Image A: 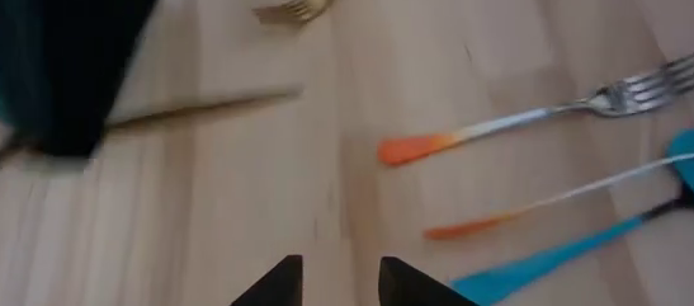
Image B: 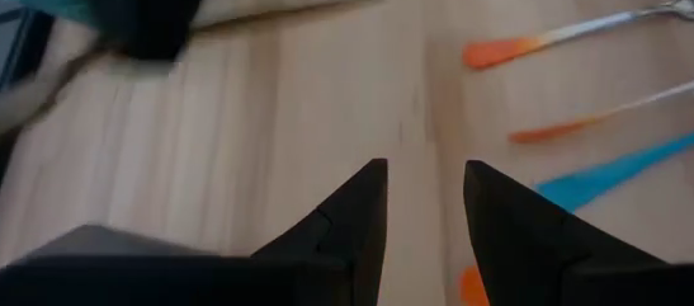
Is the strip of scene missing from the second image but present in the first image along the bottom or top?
Top
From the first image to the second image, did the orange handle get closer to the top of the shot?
Yes
